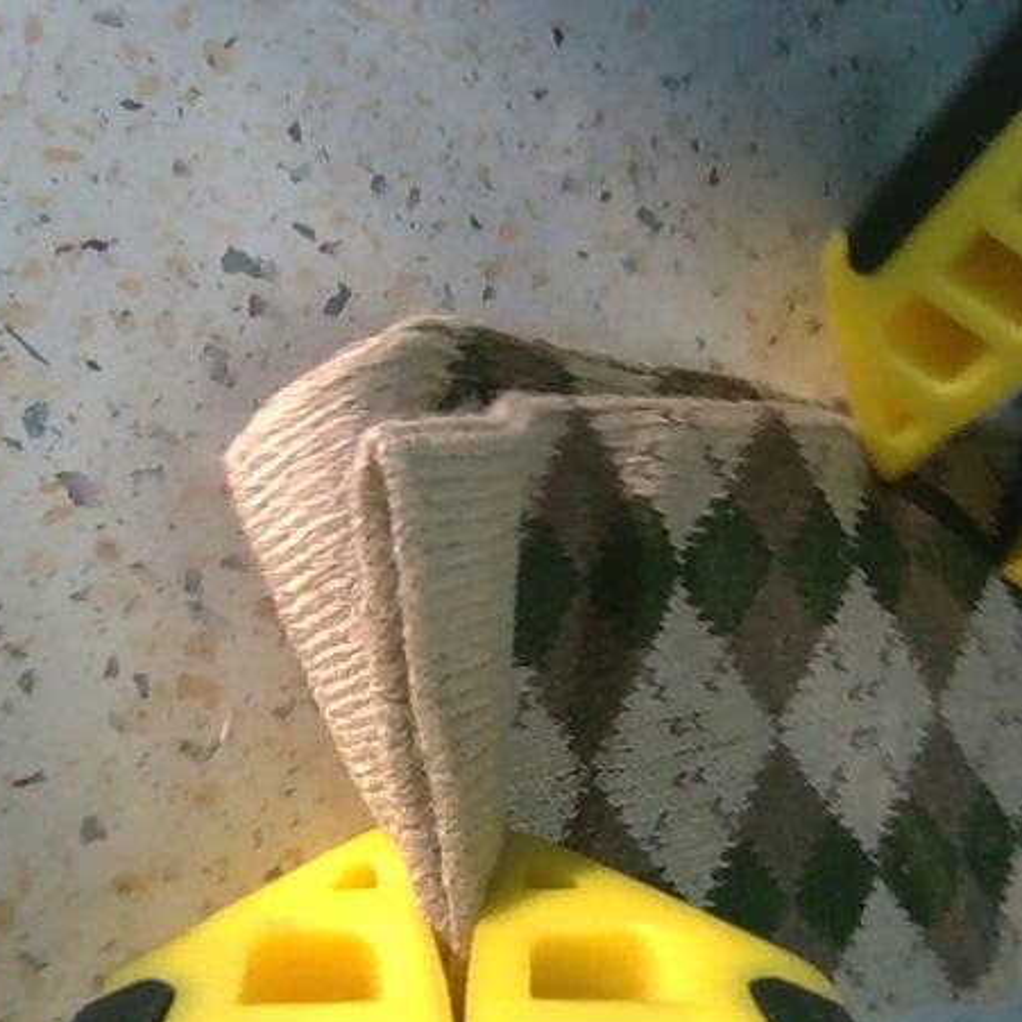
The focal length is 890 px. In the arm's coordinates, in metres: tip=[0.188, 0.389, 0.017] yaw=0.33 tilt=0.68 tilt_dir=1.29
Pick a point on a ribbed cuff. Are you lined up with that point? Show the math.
Ribbed cuff: pixel (397, 567)
Going straight down, the gripper lands at: (434, 867)
Offset right in the picture ≈ -0.015 m
Offset up in the picture ≈ 0.031 m
Picture right, in the arm's axes = (cos(yaw), sin(yaw)) = (cos(0.33), sin(0.33)) = (0.946, 0.324)
Picture up, in the arm's axes = (-sin(yaw), cos(yaw)) = (-0.324, 0.946)
Move = offset right × picture right + offset up × picture up = -0.015 × (0.946, 0.324) + 0.031 × (-0.324, 0.946) = (-0.024, 0.024) m
Goal = tip + move = (0.188, 0.389) + (-0.024, 0.024) = (0.164, 0.413) m
Length of the move = √((-0.024)² + 0.024²) = 0.034 m
Lined up (within 0.02 m)? 0.034 ≥ 0.02, so no
